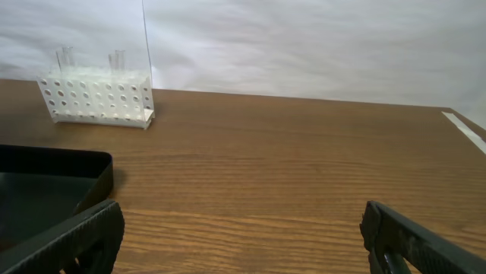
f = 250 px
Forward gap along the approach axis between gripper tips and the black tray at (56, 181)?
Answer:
19.0 centimeters
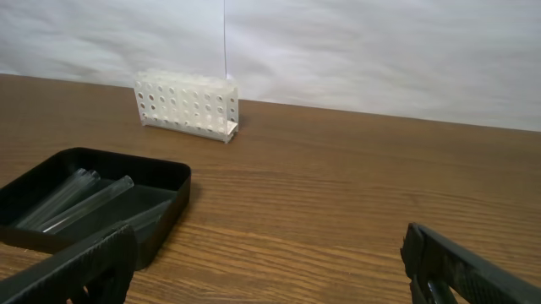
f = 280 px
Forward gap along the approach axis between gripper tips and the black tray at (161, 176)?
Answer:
22.7 centimeters
